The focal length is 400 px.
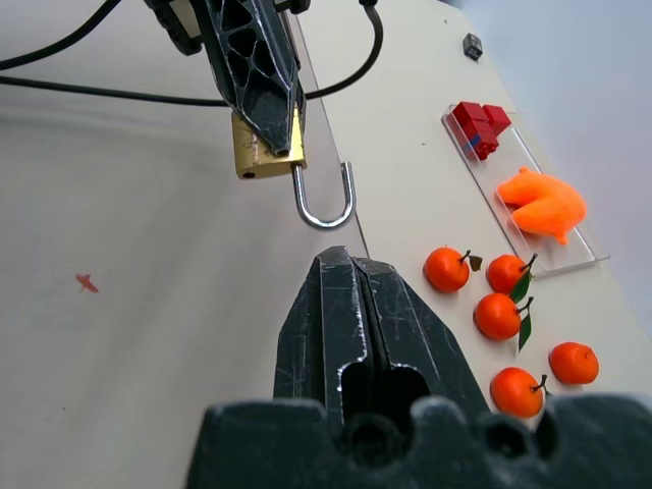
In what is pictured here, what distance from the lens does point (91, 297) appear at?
0.24 m

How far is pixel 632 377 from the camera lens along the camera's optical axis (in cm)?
43.0

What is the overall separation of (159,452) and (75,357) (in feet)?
0.23

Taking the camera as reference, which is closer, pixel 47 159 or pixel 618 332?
pixel 47 159

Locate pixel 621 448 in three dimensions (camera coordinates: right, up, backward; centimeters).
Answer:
(3.2, -2.2, -4.2)

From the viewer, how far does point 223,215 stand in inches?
12.00

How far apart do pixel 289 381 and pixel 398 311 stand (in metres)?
0.02

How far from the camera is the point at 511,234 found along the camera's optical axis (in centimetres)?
46.2

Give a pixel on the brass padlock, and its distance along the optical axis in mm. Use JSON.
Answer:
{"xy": [267, 150], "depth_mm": 129}

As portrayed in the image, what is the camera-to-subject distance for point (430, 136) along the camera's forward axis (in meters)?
0.49

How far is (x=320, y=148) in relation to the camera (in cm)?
39.5

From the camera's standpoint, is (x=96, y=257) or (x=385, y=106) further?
(x=385, y=106)

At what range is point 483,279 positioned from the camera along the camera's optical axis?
404 mm

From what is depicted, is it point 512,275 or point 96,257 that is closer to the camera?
point 96,257

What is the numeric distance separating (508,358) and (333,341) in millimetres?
358

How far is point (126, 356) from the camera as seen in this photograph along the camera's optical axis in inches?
9.09

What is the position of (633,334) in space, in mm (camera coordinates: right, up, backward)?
(366, -110, -471)

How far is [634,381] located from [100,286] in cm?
51.7
